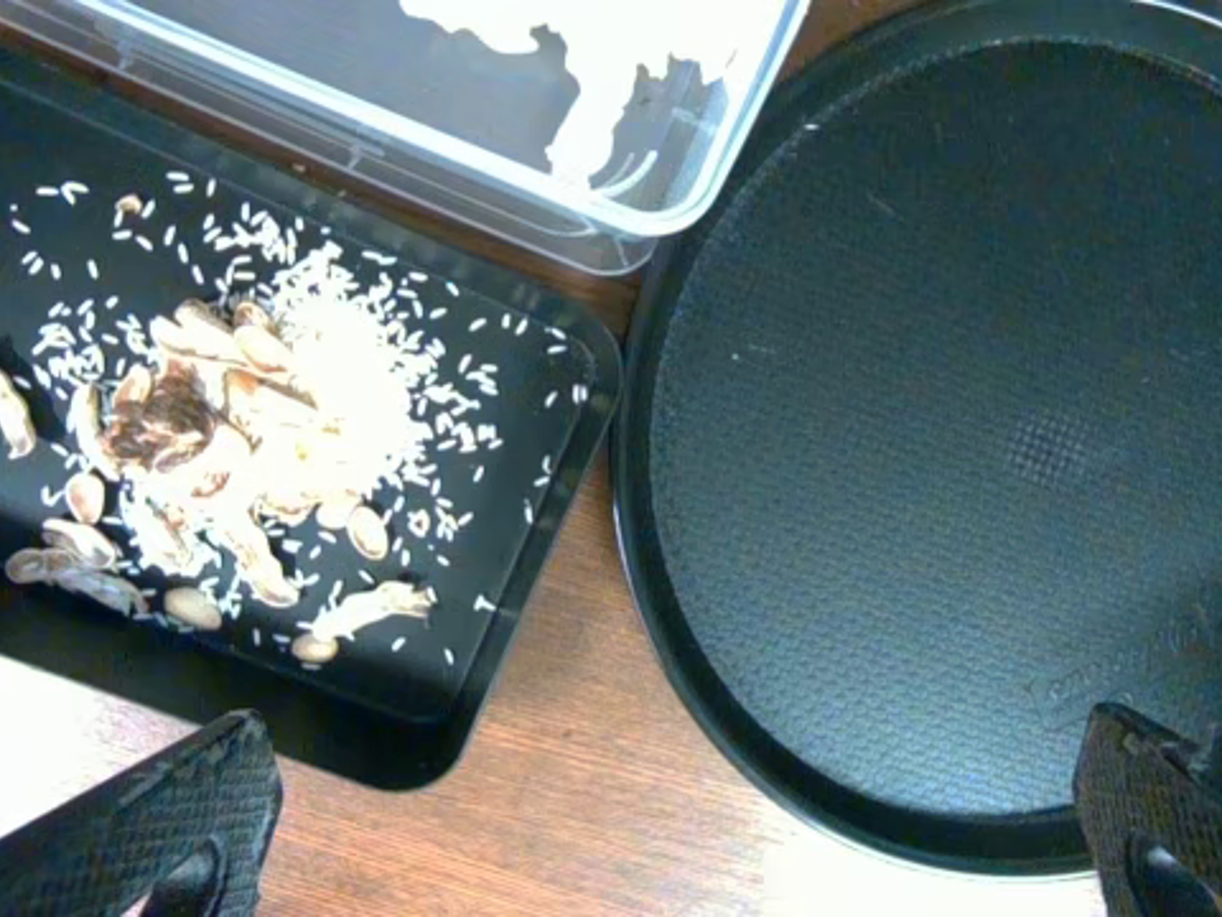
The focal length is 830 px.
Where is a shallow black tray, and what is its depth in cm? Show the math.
Pixel: (11, 128)
Edges: (41, 666), (260, 167)
Size in pixels = sqrt((260 - 41)^2 + (666 - 167)^2) = 545 px
True size: about 19.4 cm
Depth = focal length * true size / size in pixels = 830 * 19.4 / 545 = 29.5 cm
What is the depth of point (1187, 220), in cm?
34.5
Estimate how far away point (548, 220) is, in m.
0.307
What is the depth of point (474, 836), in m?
0.340
